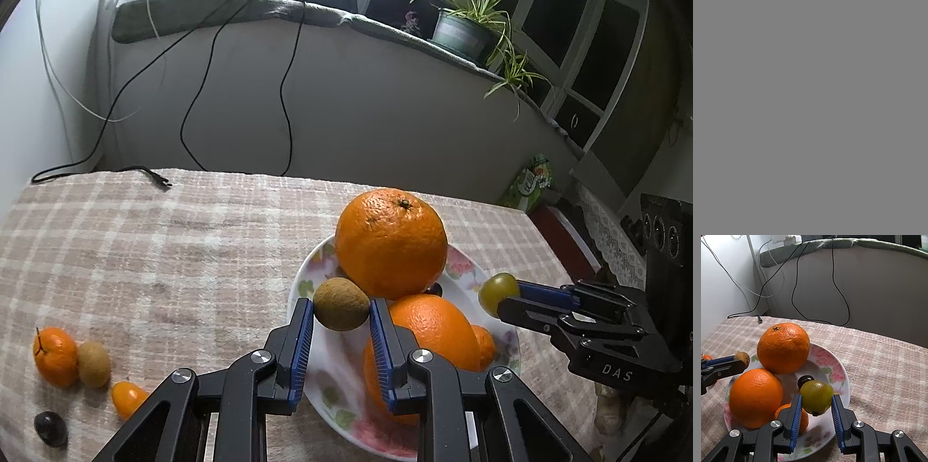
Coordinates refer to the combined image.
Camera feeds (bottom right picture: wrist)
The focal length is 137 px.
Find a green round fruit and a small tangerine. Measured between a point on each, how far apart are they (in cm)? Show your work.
Green round fruit: pixel (816, 396), depth ≈ 11.7 cm
Small tangerine: pixel (804, 421), depth ≈ 13.6 cm
Gap in the image plane ≈ 3.5 cm
Depth gap = 13.6 - 11.7 = 1.9 cm
Distance = √(gap in the image plane² + depth gap²) = √(3.5² + 1.9²) = 4.0 cm
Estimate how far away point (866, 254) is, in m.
0.313
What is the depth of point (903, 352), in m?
0.216
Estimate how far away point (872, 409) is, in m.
0.163
